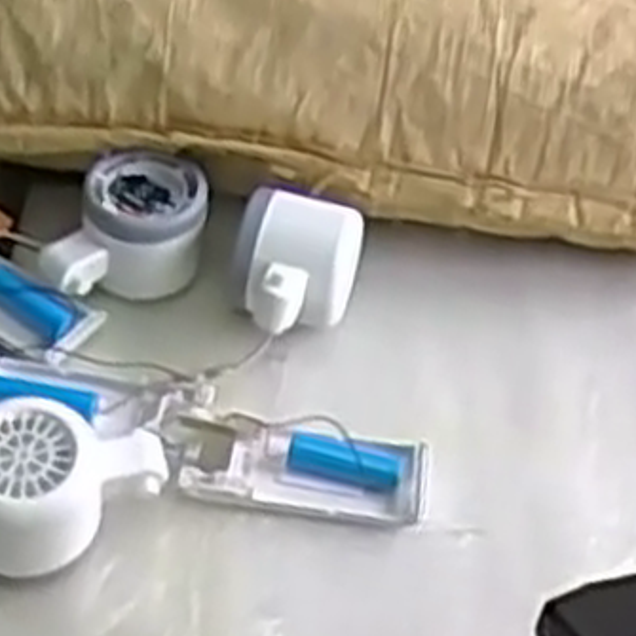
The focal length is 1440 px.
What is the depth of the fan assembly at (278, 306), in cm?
65.0
